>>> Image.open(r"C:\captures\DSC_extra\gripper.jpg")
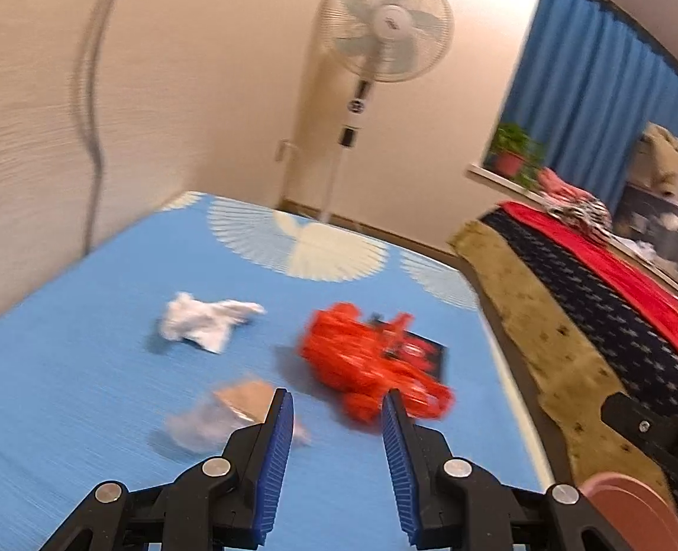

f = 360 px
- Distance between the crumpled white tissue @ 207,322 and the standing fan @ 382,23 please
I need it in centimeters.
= 112.0
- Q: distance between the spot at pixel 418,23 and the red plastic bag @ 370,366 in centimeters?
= 120.9
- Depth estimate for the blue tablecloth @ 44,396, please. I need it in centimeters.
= 17.1
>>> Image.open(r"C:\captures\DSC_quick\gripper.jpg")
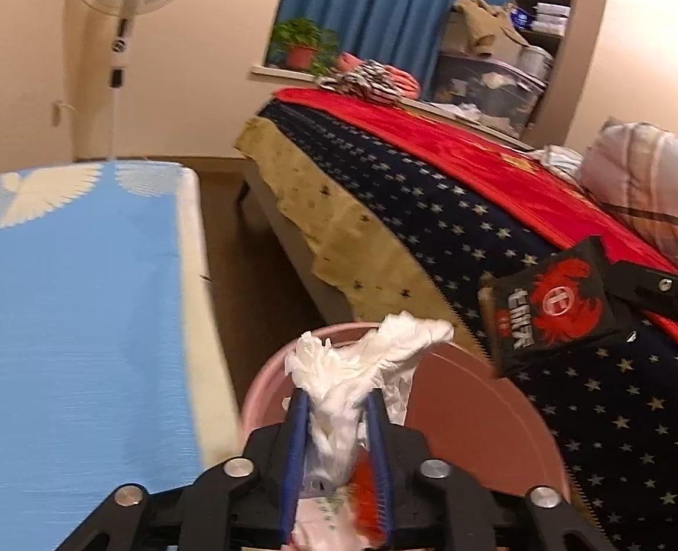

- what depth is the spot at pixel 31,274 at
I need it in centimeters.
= 25.0
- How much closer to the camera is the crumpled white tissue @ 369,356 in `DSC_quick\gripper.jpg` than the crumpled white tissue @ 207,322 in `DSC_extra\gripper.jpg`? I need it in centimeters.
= 13.5
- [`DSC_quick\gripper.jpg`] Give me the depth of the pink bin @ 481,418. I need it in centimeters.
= 30.9
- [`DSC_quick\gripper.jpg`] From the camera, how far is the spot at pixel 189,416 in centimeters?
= 17.9
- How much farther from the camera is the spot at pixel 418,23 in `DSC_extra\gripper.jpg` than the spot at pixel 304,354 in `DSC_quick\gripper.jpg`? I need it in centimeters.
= 85.9
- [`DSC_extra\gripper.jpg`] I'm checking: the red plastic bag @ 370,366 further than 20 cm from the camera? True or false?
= true
